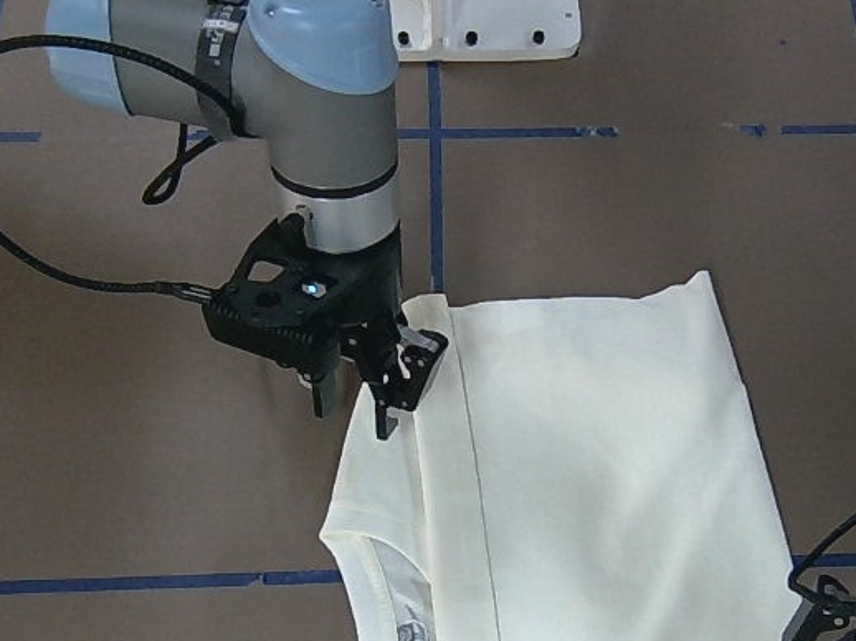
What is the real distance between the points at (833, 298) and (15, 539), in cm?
66.6
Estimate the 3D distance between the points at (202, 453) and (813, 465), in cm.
46.8
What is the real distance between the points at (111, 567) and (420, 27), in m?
0.541
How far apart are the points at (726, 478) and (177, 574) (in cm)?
40.8
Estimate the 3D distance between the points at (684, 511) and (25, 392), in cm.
51.3
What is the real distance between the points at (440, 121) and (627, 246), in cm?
20.4
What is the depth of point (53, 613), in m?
0.810
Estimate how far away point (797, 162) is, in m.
1.008
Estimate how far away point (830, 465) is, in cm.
88.3
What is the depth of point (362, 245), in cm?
68.6
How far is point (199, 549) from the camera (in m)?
0.836
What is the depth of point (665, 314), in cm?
90.5
